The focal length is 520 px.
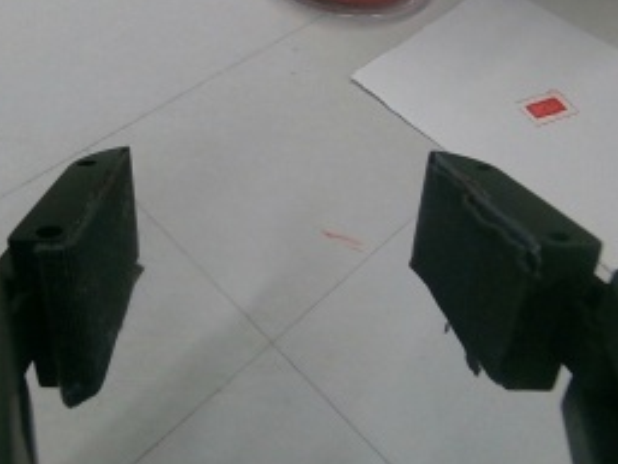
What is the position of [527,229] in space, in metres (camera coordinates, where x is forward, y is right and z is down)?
(0.083, 0.032, 0.000)

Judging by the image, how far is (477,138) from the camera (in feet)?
0.648

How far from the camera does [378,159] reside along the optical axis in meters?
0.185

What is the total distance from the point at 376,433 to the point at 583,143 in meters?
0.138

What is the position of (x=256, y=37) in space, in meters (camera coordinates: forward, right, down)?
(0.212, -0.022, -0.080)

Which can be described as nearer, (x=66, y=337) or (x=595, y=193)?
(x=66, y=337)

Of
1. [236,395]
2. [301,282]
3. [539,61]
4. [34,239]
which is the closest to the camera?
[34,239]

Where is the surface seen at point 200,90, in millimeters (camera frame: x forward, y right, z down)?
(191, -40, -53)

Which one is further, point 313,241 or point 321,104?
point 321,104

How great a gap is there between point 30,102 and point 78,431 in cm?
11.8

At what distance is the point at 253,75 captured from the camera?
19.9 cm

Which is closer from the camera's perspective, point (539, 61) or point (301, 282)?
point (301, 282)

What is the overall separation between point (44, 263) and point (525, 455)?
124 millimetres

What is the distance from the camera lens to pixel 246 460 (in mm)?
123

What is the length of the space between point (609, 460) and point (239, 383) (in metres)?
0.085

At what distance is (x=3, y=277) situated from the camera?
72 mm

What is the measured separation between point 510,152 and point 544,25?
85 mm

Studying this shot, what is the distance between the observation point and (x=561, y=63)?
0.755 feet

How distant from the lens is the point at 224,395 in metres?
0.131

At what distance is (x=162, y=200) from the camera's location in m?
0.161

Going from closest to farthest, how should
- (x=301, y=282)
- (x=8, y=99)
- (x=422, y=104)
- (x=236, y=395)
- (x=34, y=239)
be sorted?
(x=34, y=239)
(x=236, y=395)
(x=301, y=282)
(x=8, y=99)
(x=422, y=104)

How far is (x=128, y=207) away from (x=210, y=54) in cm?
11.8

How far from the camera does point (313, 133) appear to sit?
7.37 inches
